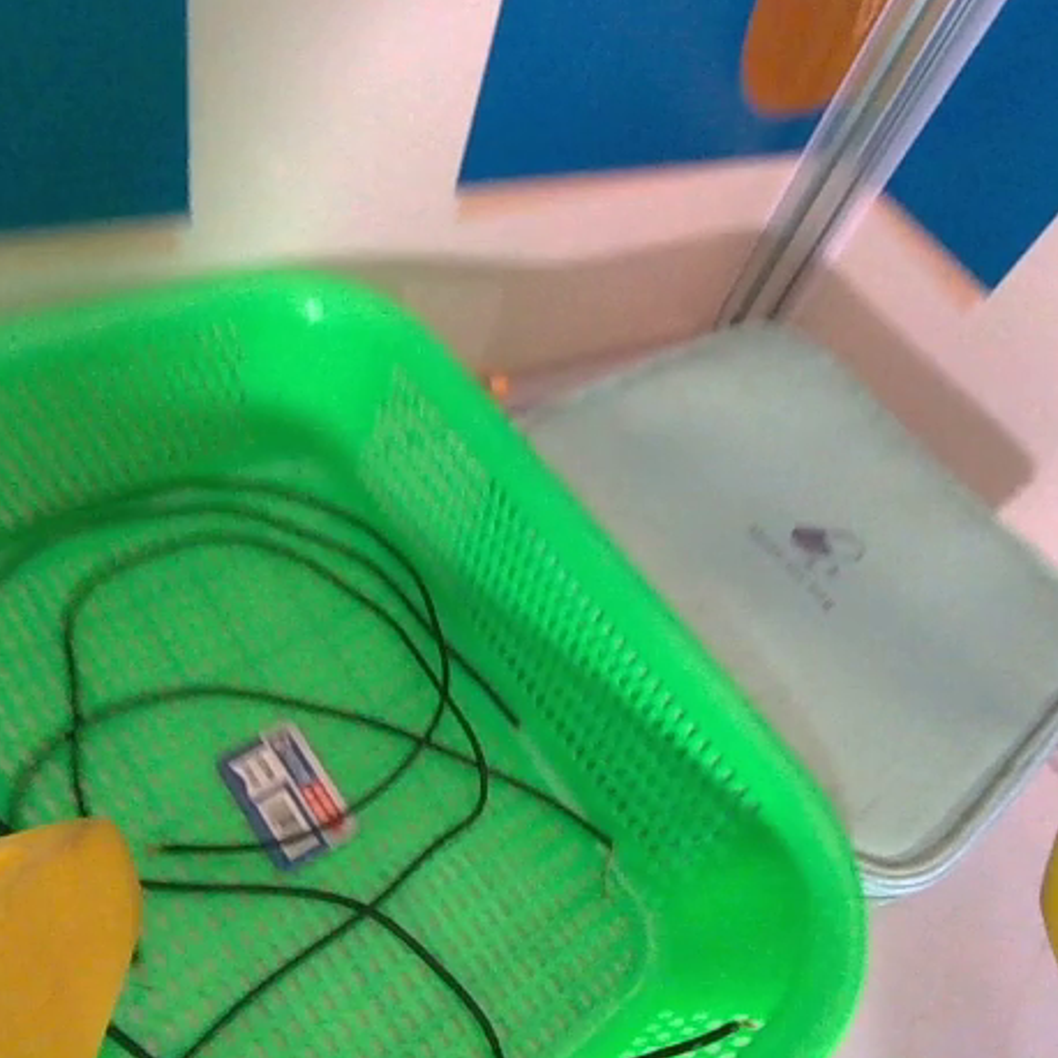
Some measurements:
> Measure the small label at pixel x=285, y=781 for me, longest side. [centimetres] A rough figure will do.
Best guess, 5 cm.
